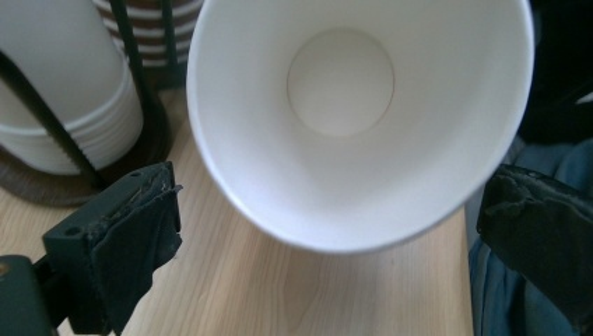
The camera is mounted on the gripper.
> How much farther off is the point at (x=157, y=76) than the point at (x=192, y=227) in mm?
32
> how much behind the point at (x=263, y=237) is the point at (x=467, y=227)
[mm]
42
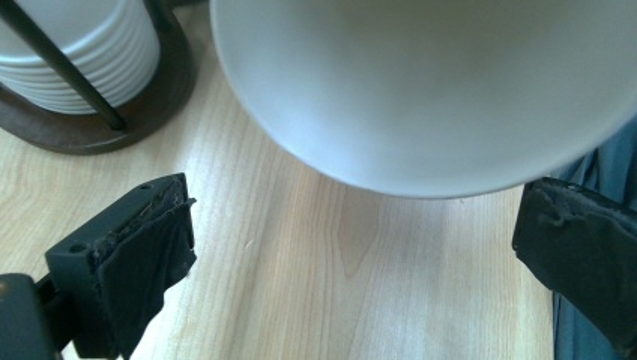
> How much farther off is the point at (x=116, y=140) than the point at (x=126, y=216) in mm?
102
